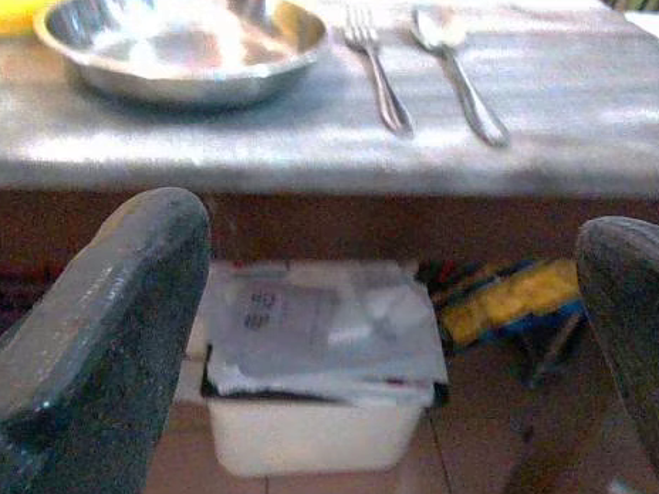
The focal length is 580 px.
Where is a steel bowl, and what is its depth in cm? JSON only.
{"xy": [172, 43], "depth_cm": 36.1}
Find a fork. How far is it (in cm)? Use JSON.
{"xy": [361, 36], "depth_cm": 41.7}
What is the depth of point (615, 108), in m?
0.368
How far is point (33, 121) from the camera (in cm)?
28.9
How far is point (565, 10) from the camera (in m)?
0.537
